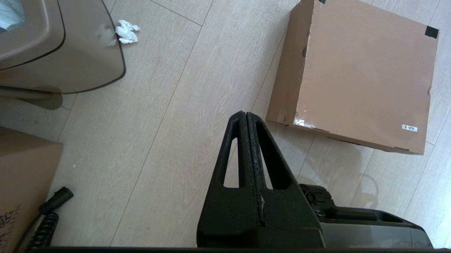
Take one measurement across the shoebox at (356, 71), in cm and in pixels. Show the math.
Physical span ≈ 37.5 cm
Edges: (282, 54), (430, 89)
Span in the image = sqrt((430 - 282)^2 + (89 - 54)^2) = 152 px
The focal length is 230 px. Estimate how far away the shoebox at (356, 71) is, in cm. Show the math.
Depth = focal length * physical span / span in the image = 230 * 37.5 / 152 = 56.7 cm
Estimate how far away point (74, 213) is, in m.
0.594
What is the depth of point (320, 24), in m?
0.510
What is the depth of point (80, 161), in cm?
58.5
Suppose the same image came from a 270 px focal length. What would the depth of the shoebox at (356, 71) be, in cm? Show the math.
Depth = focal length * physical span / span in the image = 270 * 37.5 / 152 = 66.6 cm
